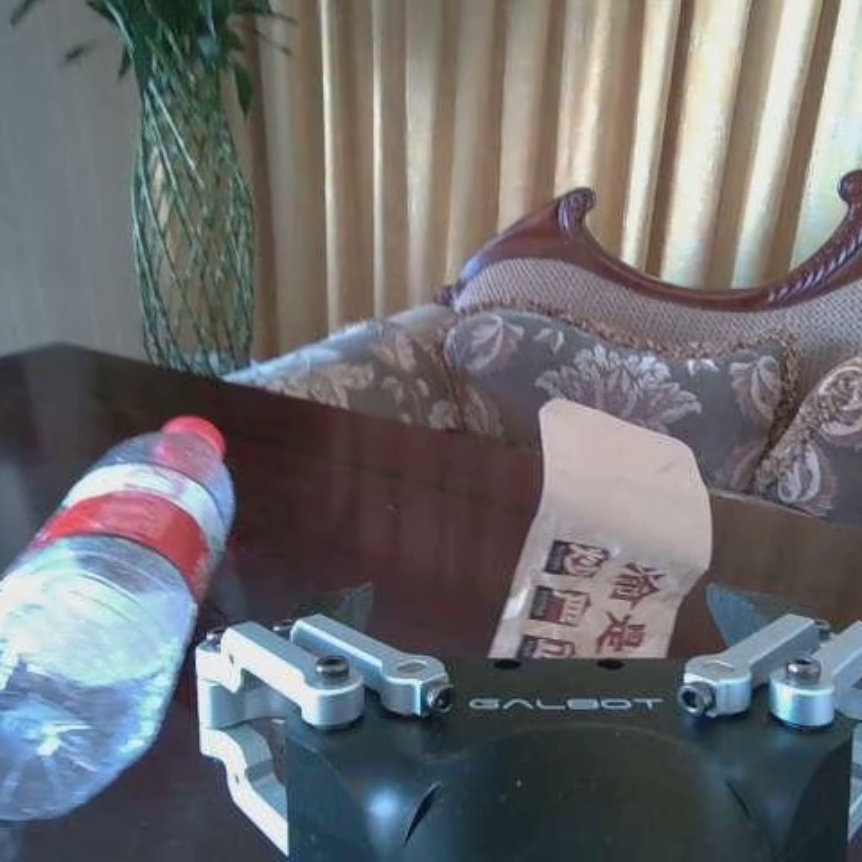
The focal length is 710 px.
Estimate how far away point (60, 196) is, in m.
2.30
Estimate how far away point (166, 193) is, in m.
1.77
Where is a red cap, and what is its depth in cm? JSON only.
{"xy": [194, 426], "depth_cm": 35.3}
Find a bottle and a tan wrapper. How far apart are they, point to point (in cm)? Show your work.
Bottle: pixel (58, 677), depth ≈ 18.6 cm
Tan wrapper: pixel (616, 548), depth ≈ 23.2 cm
Difference across the image ≈ 15.9 cm
Depth difference = 23.2 − 18.6 = 4.6 cm
Total distance = √(difference across the image² + depth difference²) = √(15.9² + 4.6²) = 16.6 cm
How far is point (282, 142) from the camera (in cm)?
237.9
